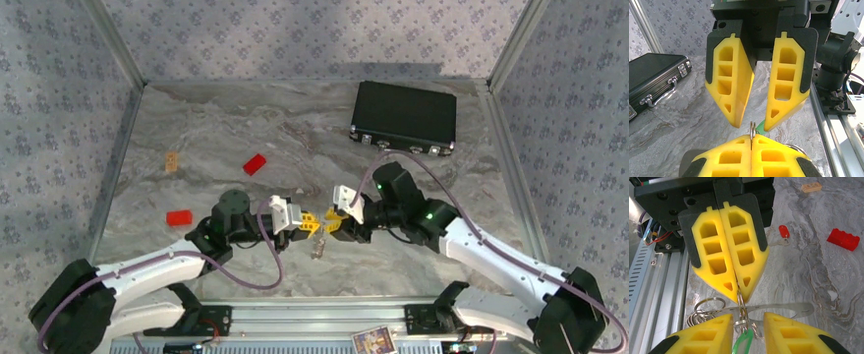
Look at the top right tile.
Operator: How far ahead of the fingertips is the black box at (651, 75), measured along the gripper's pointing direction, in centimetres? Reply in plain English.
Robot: The axial distance from the jaws to the black box at (651, 75) is 30.7 cm.
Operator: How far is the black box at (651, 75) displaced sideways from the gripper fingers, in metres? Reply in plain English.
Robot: With respect to the gripper tips, the lateral displacement of the black box at (651, 75) is 0.279 m to the left.
